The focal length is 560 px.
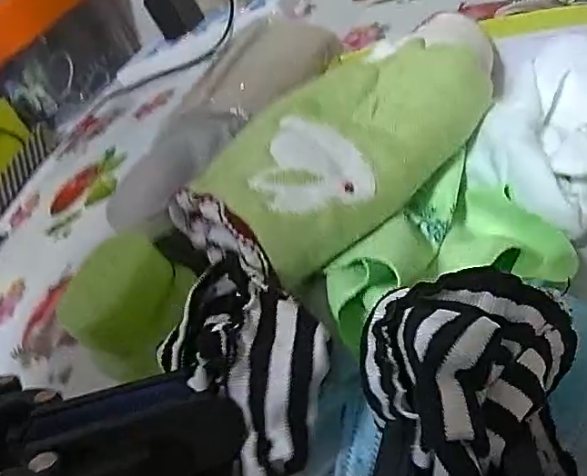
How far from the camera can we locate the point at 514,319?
0.374 ft

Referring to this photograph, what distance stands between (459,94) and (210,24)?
19.42 inches

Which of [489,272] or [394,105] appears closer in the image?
[489,272]

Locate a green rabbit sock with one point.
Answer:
(355, 153)

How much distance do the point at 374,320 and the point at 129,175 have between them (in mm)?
189

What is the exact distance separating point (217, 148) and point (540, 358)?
17.5cm

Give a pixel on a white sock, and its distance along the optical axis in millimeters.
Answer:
[571,99], 174 millimeters

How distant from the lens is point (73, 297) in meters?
0.221

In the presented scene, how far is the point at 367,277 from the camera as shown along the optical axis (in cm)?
14.9

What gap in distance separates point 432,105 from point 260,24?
0.193 meters

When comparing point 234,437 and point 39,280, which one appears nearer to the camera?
point 234,437

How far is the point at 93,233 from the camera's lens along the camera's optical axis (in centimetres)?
41.3

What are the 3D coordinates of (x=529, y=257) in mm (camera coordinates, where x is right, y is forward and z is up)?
(70, 157, -5)

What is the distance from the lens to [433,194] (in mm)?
182

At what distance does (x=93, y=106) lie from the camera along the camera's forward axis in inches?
29.69

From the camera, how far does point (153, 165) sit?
0.269 m

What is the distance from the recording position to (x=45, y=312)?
37.1 centimetres

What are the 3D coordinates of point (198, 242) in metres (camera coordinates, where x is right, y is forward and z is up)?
(-0.030, 0.178, -0.001)

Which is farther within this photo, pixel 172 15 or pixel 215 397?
pixel 172 15
